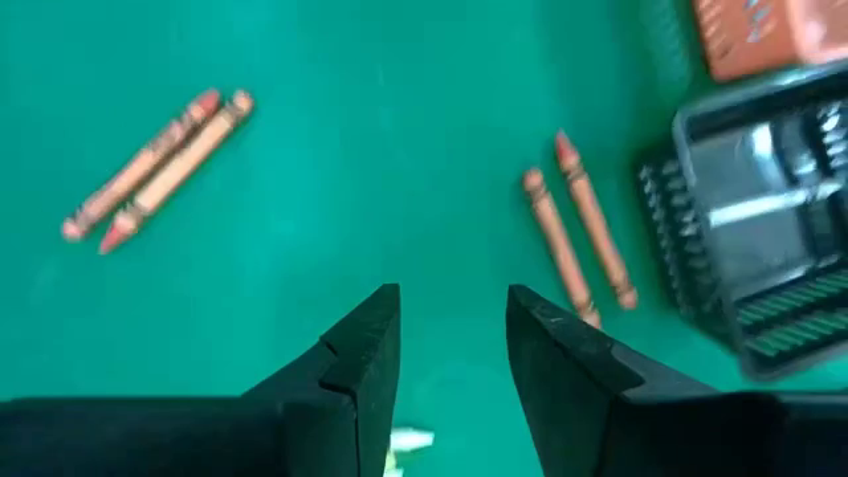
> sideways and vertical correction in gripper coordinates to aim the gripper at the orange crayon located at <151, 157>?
left by 129 millimeters / up by 21 millimeters
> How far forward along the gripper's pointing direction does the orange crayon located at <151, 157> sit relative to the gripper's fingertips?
about 91 millimeters
